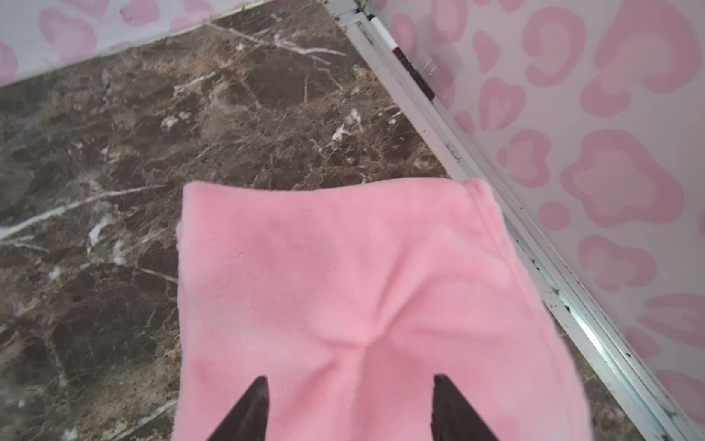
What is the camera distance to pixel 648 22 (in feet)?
0.674

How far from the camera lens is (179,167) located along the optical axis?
256mm

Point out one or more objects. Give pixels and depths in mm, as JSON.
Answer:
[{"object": "blanket", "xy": [343, 260], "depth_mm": 216}]

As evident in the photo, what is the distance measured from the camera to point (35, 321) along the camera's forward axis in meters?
0.201

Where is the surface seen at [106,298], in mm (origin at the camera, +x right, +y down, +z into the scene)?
(-185, 55, 212)

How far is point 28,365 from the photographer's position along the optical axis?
0.192 metres

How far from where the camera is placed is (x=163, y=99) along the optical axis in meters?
0.279

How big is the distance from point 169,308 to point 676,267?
0.421 meters

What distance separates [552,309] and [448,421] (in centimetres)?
24.2

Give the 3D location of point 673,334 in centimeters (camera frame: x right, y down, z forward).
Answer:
(30.3, 10.1, 27.1)

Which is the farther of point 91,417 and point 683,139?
point 683,139

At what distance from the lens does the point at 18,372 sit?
190 mm

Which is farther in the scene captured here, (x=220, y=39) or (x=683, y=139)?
(x=220, y=39)

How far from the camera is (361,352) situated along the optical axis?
200 millimetres

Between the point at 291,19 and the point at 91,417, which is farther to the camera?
the point at 291,19

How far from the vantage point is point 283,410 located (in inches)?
7.23

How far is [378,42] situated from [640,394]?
0.440 m

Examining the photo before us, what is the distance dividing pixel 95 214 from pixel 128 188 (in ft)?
0.097
